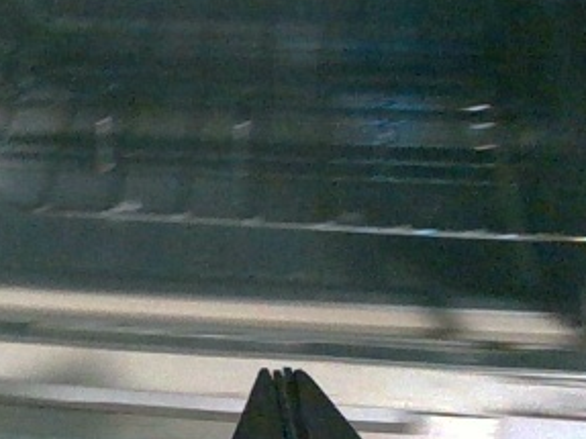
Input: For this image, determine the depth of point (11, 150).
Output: 0.35m.
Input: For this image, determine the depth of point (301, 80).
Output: 0.39m.
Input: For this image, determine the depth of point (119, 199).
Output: 0.34m.
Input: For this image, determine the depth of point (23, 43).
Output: 0.38m.
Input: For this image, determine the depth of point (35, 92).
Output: 0.37m.
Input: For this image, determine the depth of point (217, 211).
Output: 0.34m.
